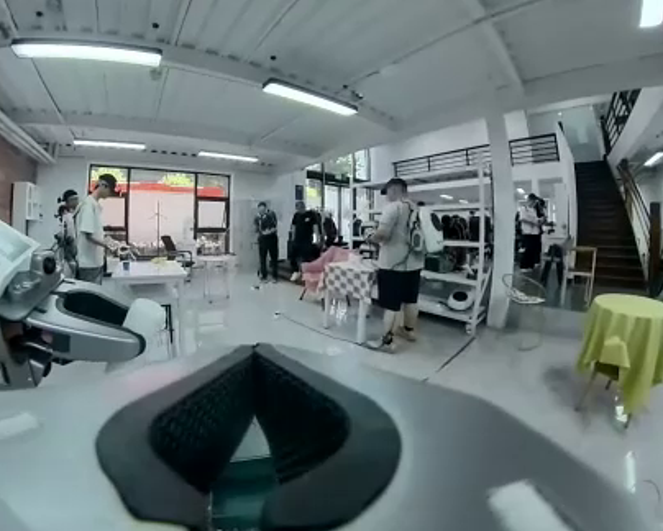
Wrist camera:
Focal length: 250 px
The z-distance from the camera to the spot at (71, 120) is 6 ft.
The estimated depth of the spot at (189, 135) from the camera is 10 ft.
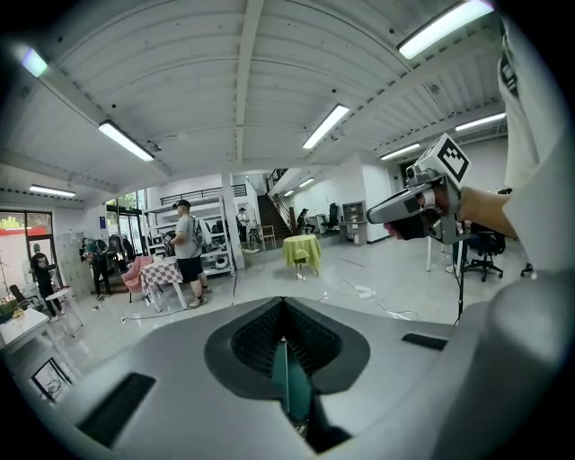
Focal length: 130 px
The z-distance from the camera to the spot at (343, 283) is 6 ft.
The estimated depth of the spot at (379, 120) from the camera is 7 ft.
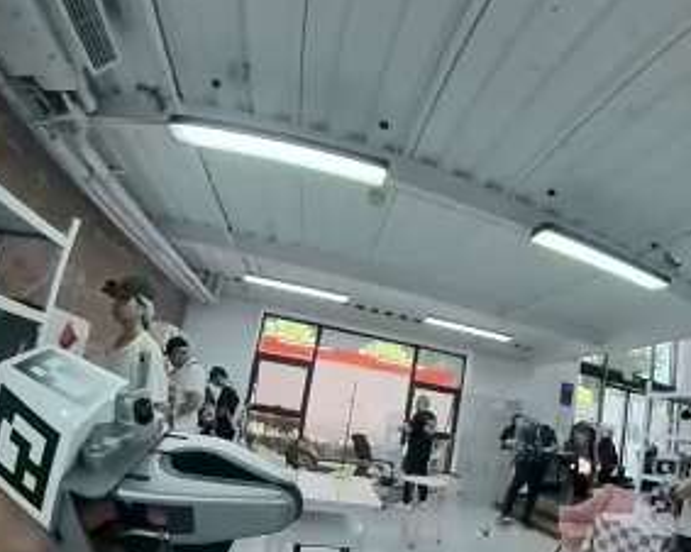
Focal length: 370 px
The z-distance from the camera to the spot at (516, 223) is 8 ft.
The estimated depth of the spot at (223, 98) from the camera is 8 ft.
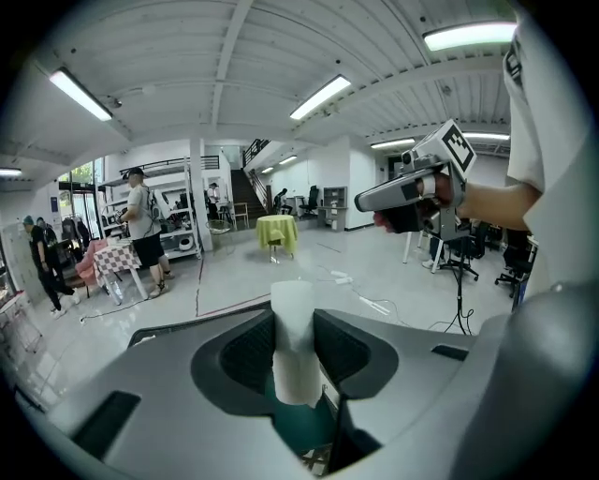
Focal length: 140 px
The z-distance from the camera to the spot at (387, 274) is 6 ft.
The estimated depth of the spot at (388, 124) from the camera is 8 ft.
